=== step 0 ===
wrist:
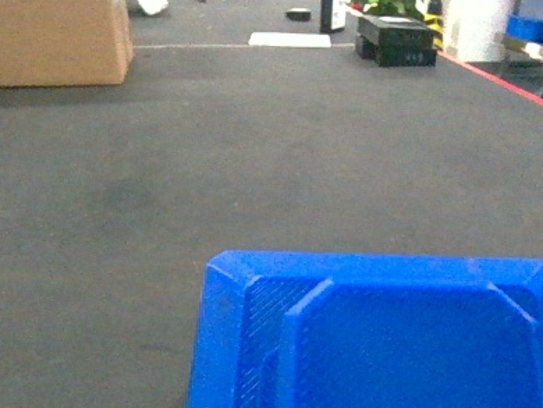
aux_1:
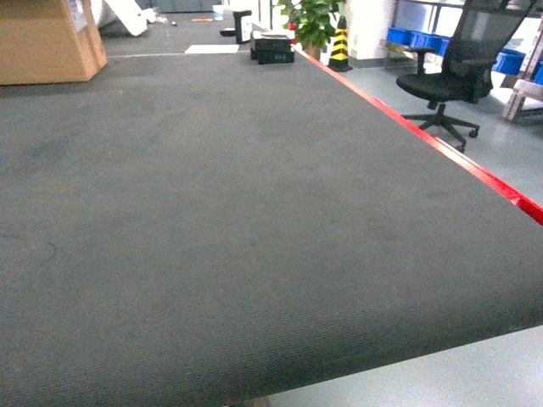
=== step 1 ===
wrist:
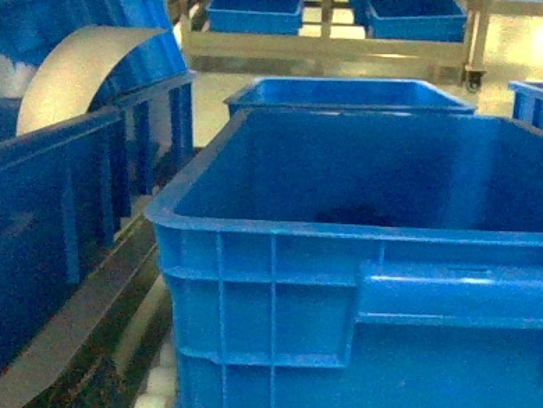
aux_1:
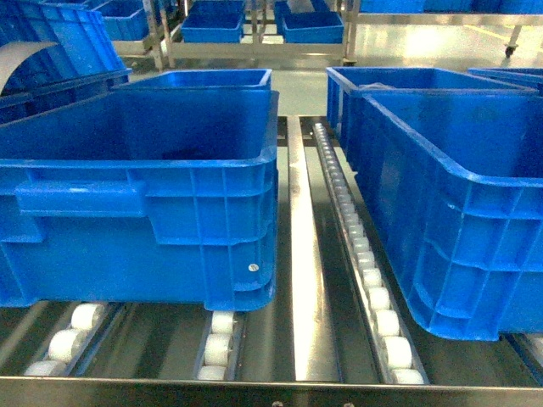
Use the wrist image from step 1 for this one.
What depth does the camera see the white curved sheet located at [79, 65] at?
I'd say 24.4 inches.

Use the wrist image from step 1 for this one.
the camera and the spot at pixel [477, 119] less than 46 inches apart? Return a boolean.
true

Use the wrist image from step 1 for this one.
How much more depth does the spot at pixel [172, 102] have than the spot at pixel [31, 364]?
My estimate is 21.7 inches.

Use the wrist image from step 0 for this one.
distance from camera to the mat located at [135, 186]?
27.5 inches or so.

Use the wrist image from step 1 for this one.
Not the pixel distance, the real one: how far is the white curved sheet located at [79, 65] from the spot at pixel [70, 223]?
Somewhere around 7.2 inches.

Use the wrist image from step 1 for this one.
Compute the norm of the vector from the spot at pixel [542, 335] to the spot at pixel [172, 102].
They're about 30.8 inches apart.

